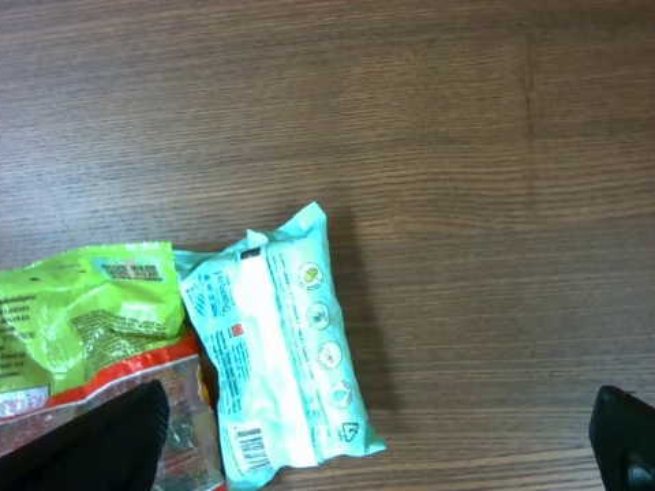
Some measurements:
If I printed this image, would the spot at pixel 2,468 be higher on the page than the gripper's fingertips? No.
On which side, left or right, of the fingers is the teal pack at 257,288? Left.
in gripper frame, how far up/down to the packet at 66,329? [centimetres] Go 6.2 cm down.
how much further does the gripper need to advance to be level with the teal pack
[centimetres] Approximately 10.7 cm.
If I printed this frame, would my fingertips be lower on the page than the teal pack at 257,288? Yes.
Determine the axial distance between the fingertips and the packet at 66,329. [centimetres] The packet at 66,329: 11.4 cm.
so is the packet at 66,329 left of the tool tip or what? yes
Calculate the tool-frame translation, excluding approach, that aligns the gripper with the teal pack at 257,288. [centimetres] Go 5.8 cm left and 3.3 cm down.
